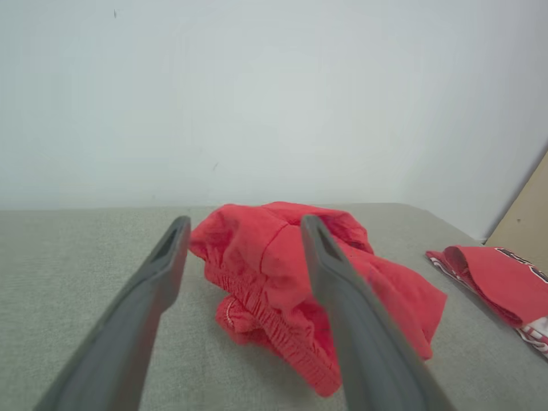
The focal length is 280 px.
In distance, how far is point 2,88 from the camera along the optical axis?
369 mm

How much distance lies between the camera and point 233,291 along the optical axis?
201mm

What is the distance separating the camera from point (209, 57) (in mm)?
481

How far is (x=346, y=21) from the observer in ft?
1.84

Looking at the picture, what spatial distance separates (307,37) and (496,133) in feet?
2.42

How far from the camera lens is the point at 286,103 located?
0.58 meters

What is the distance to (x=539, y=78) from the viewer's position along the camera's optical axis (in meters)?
0.88

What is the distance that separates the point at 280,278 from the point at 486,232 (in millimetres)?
1337

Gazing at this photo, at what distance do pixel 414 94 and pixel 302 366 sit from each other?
2.400 ft

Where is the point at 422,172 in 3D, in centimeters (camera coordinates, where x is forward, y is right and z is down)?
(85.4, 43.5, -9.7)

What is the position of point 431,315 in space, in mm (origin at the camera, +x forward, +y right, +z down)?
(243, 135, 95)

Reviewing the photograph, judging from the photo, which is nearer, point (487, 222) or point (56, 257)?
point (56, 257)

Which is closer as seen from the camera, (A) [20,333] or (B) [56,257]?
(A) [20,333]

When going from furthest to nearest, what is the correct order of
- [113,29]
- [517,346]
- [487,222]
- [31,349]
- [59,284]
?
1. [487,222]
2. [113,29]
3. [517,346]
4. [59,284]
5. [31,349]

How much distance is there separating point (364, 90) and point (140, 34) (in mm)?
472

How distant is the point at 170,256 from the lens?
0.272 ft

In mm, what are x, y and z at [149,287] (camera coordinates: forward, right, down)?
(71, -34, 23)

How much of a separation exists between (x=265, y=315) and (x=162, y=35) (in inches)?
18.49

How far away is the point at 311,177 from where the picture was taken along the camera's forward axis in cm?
69.4

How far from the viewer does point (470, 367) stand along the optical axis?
0.916 ft

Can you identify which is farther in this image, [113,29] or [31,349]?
[113,29]

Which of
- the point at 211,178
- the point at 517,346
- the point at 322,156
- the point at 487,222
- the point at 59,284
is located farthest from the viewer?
the point at 487,222

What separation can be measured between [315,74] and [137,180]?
421 mm
